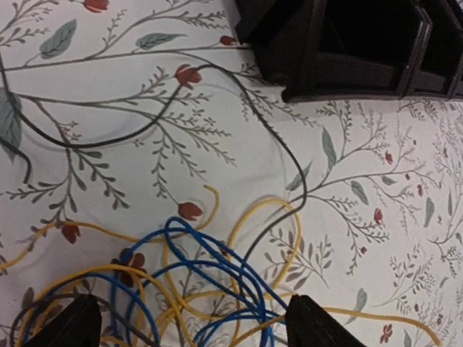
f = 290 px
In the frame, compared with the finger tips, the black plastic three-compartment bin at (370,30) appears higher.
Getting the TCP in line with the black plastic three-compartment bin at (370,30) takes 138 millimeters right and 104 millimeters up.
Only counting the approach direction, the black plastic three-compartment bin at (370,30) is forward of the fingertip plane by 147 millimeters.
